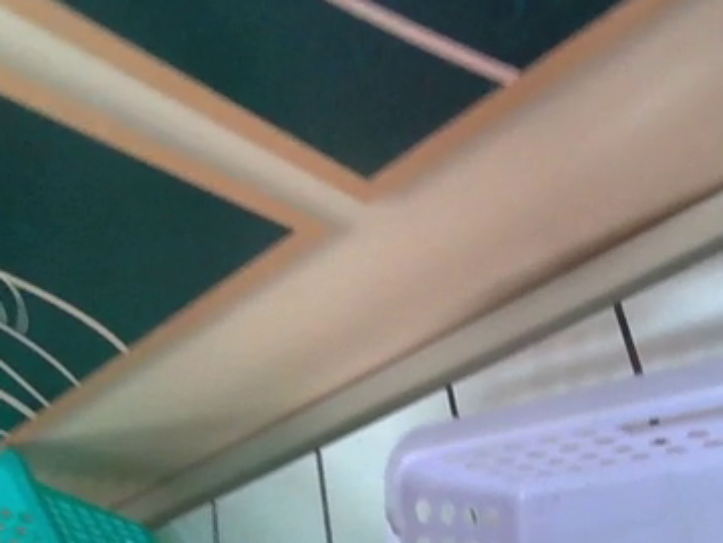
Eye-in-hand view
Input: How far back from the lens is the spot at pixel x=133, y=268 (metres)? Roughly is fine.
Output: Approx. 0.36 m
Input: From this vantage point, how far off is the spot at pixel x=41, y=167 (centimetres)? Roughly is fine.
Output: Approx. 30 cm
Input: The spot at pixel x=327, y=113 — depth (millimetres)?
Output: Approx. 294 mm
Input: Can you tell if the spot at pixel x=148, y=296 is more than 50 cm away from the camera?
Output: No
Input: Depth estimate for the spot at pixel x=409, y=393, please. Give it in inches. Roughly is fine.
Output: Approx. 17 in
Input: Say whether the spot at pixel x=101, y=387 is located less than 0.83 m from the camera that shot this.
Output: Yes
